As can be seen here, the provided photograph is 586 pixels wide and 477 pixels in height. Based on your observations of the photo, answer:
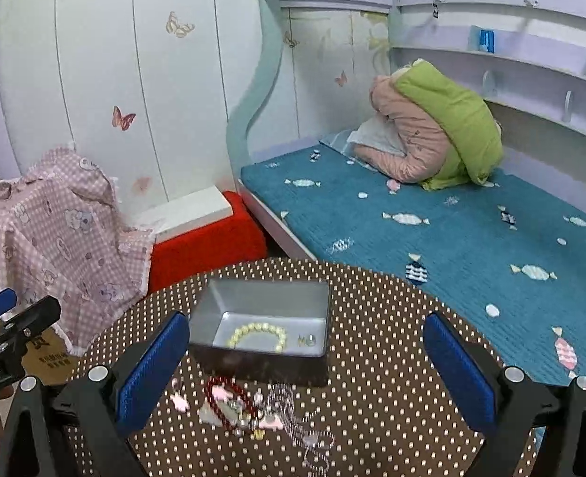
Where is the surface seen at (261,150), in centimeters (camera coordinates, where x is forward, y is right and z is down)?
(152.4, -17.4, -47.6)

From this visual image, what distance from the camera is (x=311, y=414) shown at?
0.818 feet

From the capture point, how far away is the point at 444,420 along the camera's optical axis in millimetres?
215

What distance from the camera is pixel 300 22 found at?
1.237 metres

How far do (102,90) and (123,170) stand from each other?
42.0 centimetres

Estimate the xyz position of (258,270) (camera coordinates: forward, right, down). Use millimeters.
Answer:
(437, -52, 49)

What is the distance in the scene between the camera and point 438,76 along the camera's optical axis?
1039 millimetres

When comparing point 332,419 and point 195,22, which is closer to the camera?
point 332,419

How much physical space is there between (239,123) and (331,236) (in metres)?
0.826

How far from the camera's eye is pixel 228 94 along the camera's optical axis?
130.0 cm

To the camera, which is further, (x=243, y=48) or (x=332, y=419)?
(x=243, y=48)

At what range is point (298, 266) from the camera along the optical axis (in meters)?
0.435

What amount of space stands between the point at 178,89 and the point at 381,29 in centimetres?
128.9

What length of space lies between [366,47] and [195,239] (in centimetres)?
147.8

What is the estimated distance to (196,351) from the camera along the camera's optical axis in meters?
0.266

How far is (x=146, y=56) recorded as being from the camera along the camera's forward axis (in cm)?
101.7

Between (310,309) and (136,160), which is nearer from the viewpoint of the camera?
(310,309)
